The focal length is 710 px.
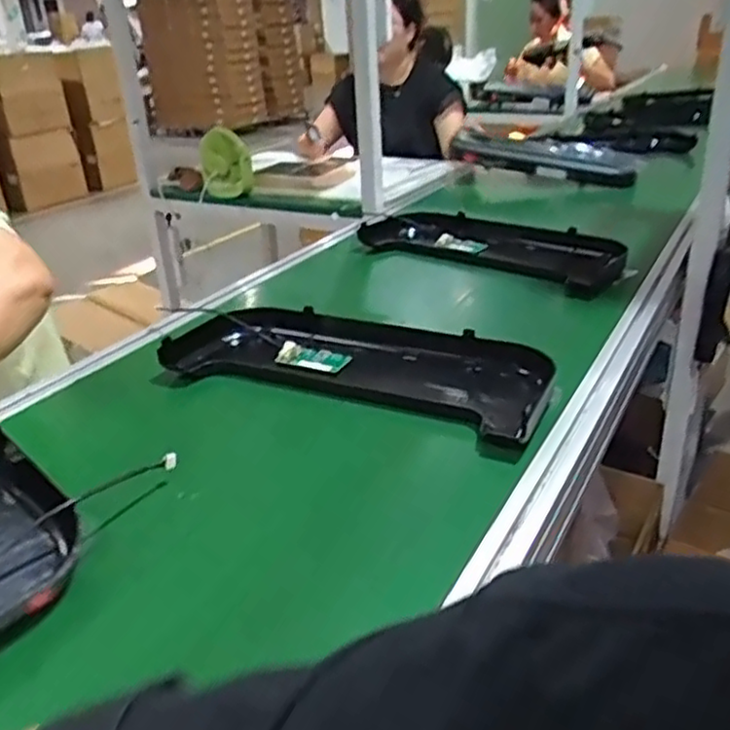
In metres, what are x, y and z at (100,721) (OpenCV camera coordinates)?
(-0.088, 0.119, 0.235)

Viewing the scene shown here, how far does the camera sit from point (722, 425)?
86.31 inches

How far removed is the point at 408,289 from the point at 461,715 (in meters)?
1.32

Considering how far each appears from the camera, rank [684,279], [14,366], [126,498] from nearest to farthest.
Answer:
1. [126,498]
2. [14,366]
3. [684,279]

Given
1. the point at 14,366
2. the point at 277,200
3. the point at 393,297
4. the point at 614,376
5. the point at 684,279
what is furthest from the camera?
the point at 277,200

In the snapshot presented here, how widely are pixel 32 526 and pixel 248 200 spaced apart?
4.619 ft

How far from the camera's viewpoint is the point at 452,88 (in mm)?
2155

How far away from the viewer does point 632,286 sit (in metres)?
1.22

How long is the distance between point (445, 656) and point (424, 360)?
78.6cm

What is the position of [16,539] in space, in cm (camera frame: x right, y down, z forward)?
(-30.9, 15.5, 62.8)

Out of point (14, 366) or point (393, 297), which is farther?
point (393, 297)

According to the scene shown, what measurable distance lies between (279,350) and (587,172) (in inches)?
45.54

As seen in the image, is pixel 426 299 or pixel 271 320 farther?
pixel 426 299

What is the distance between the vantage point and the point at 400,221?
1476 millimetres

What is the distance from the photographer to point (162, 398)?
35.67 inches

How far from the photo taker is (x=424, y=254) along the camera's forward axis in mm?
1366

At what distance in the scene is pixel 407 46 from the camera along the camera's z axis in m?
2.04

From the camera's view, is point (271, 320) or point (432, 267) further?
point (432, 267)

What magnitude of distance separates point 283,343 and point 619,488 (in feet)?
2.66

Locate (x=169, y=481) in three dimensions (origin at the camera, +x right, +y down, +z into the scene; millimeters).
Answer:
(-203, 121, 737)

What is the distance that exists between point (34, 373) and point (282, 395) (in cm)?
40.1

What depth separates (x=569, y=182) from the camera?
70.79 inches

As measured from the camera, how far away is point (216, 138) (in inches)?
74.08
